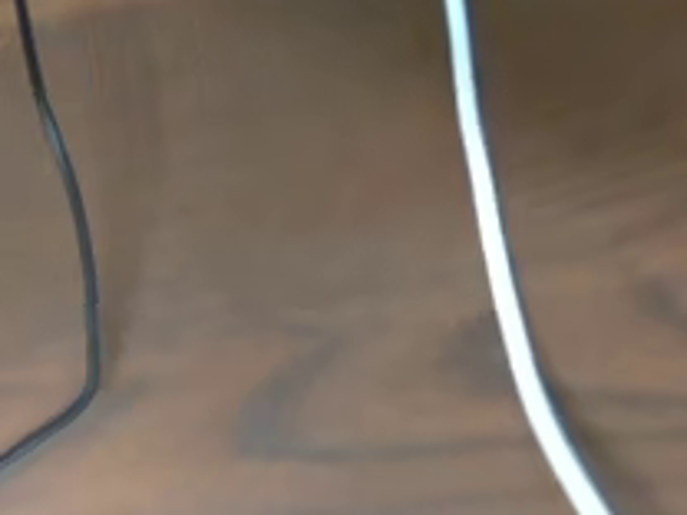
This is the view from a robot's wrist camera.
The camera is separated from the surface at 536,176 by 486 mm.
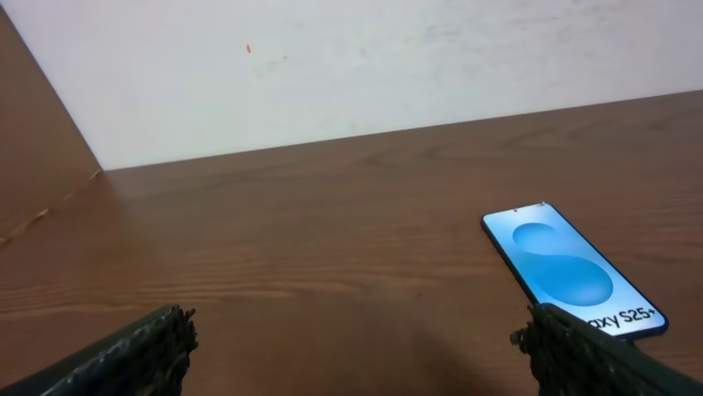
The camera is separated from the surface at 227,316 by 322 mm.
